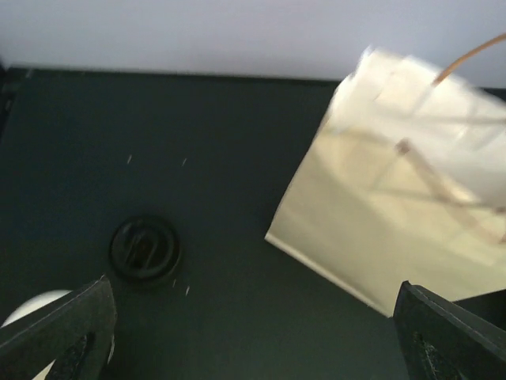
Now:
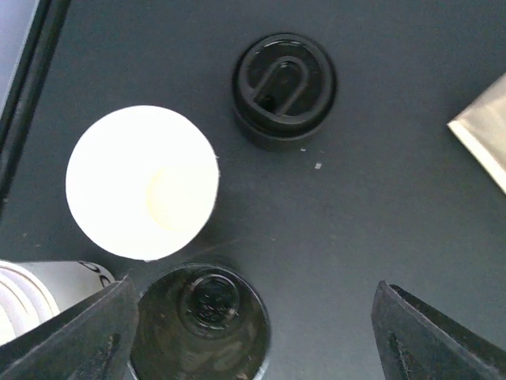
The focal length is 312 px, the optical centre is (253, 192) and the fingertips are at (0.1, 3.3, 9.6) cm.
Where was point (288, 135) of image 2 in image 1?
[154, 280]
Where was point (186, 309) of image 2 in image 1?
out of view
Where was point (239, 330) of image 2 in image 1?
out of view
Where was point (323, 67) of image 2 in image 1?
[163, 231]
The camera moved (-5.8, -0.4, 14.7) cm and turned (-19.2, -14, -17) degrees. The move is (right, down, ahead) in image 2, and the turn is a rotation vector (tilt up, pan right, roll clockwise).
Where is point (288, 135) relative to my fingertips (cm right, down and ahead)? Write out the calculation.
Match in image 1: (154, 280)
Lens distortion: small
Without the rotation = (154, 280) rotated by (19.2, 14, 17) degrees = (230, 153)
Shift in x = 230 - 288 = -58 px
Pixels from centre = 230 - 253 = -23 px
Depth = (focal length * move right - pixels from centre * move ahead) / shift = (312 * (-5.8) - (-23) * 14.7) / (-58) = (-1809.6 - (-338.1)) / (-58) = -1471.5 / (-58) = 25.4 cm
Right of the camera = (x - centre x) * depth / focal length = (288 - 253) * 25.4 / 312 = 2.8 cm
Down from the camera = (y - centre y) * depth / focal length = (135 - 192) * 25.4 / 312 = -4.6 cm
Offset = (right, down, depth) - fingertips = (2.8, -4.6, 25.4) - (0.1, 3.3, 9.6) = (2.7, -7.9, 15.8) cm
If I closed now, would that point be between the fingertips? no
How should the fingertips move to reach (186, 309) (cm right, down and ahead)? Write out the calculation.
Match in image 1: out of view, so can't triangulate
Depth ~ 26.8 cm
Right of the camera ~ -5.9 cm
Down from the camera ~ 10.1 cm
Offset = (right, down, depth) - fingertips = (-5.9, 10.1, 26.8) - (0.1, 3.3, 9.6) = (-6.0, 6.8, 17.2) cm
If I closed now, would that point be between the fingertips? no
